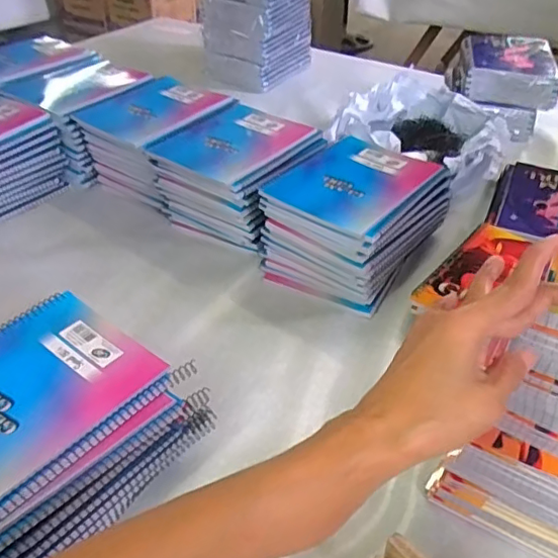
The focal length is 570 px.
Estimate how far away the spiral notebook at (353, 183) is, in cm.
71.2
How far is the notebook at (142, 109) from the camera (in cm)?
87.4
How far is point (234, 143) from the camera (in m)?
0.782
